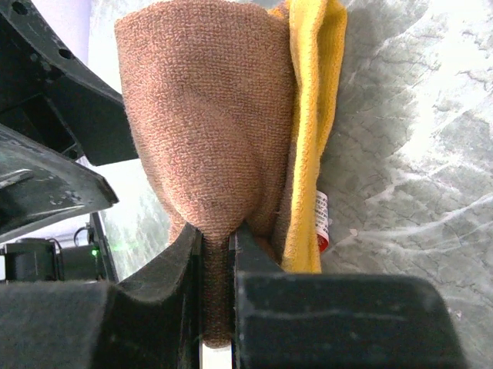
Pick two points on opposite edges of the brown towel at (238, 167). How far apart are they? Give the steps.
Actual span ≈ 5.3 cm
Edges: (150, 179), (286, 161)
Apparent span = sqrt((286 - 150)^2 + (179 - 161)^2) = 137 px
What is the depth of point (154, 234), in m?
0.341
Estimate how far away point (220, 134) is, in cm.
11.6
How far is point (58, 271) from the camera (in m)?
0.518
